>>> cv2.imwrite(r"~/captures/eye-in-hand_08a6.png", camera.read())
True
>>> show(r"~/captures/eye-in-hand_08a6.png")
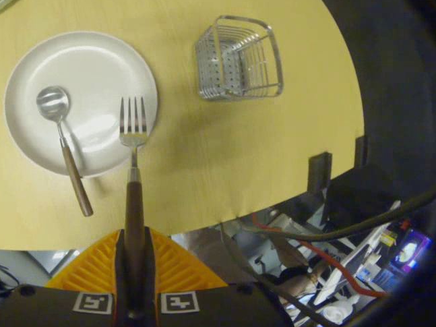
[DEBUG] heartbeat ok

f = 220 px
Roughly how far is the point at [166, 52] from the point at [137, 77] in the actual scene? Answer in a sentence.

That's roughly 6.5 centimeters.

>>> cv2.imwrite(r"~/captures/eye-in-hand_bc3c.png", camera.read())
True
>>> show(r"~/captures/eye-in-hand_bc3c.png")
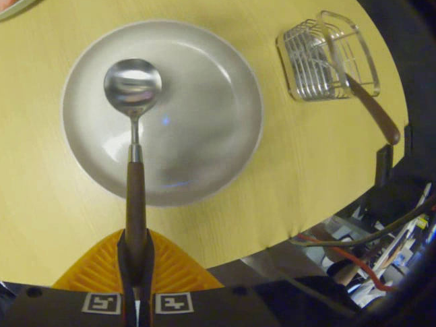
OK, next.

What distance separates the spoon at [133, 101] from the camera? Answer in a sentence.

It's roughly 15.7 centimeters from the lens.

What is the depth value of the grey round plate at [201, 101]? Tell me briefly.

Around 22.3 centimeters.

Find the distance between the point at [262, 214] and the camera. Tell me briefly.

Roughly 27.7 centimeters.

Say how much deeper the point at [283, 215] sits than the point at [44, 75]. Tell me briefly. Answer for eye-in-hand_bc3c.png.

Approximately 11.6 centimeters.

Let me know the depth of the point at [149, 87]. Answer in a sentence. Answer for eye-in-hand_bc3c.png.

Its depth is about 16.1 centimeters.

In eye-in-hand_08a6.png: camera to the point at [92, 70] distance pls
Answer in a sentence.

That's 22.2 centimeters.

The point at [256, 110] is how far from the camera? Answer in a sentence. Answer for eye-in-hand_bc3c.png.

It's 22.4 centimeters away.

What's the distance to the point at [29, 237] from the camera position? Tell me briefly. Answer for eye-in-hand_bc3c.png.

About 20.3 centimeters from the camera.

